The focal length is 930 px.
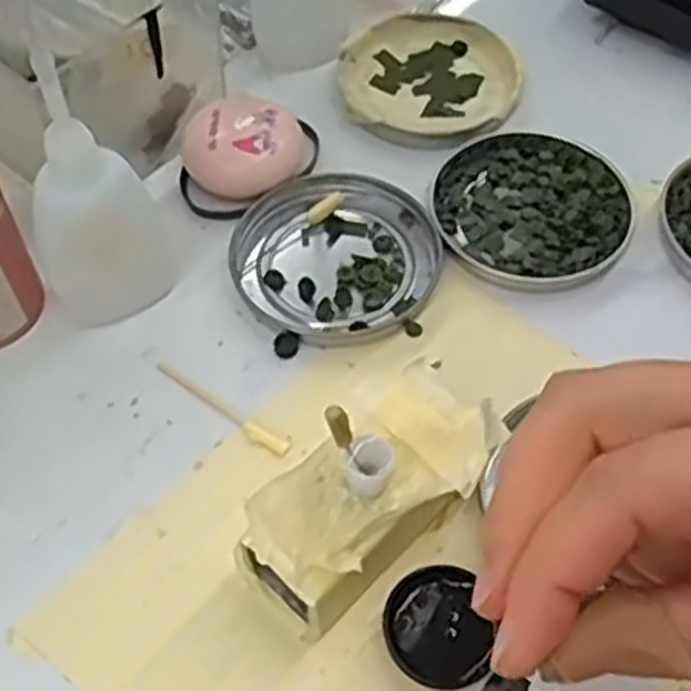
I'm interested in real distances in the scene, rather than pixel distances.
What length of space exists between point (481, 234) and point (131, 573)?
0.186m

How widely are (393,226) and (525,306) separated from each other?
0.206 ft

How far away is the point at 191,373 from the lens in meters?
0.336

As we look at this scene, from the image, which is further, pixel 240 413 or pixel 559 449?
pixel 240 413

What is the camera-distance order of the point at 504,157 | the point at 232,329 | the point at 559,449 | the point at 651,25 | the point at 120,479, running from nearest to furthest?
the point at 559,449 → the point at 120,479 → the point at 232,329 → the point at 504,157 → the point at 651,25

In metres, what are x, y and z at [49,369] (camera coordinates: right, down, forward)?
(-0.107, 0.009, 0.333)

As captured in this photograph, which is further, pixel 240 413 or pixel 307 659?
pixel 240 413

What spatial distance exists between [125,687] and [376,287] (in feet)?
0.545

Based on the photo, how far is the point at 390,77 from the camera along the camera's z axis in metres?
0.424

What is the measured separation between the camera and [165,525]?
30.2 cm

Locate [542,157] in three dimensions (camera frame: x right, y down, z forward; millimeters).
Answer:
(83, -79, 388)

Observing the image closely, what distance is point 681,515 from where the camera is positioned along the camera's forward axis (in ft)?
0.555

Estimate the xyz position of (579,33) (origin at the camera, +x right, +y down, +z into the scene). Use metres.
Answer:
(0.113, -0.151, 0.448)

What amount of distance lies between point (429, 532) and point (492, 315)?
90 millimetres

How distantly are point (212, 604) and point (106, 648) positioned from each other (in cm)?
3.4

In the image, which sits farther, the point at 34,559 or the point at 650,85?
the point at 650,85

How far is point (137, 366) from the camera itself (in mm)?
337

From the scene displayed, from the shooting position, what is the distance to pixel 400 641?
280 millimetres

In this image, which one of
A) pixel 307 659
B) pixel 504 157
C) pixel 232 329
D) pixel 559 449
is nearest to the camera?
pixel 559 449

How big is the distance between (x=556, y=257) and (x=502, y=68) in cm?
10.9

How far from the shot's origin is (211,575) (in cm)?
29.3

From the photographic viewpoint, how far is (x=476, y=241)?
36.9 cm

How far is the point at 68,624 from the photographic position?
28.3 centimetres
